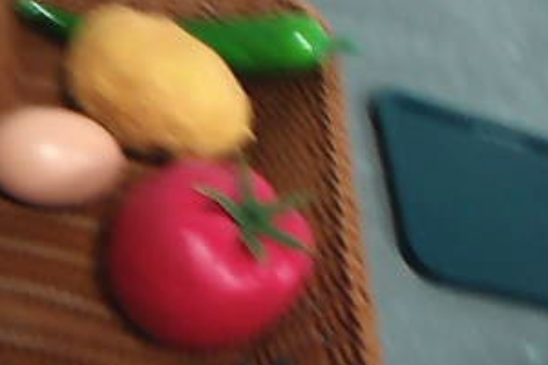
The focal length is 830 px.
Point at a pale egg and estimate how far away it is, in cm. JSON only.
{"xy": [50, 154], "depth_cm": 34.5}
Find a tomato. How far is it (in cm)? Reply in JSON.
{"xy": [207, 260], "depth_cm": 30.5}
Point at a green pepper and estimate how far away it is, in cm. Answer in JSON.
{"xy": [258, 41], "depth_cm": 43.3}
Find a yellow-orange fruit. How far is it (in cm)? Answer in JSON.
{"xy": [159, 83], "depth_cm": 37.7}
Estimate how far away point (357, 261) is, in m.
0.358
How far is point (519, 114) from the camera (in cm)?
63.3
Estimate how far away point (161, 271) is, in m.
0.308
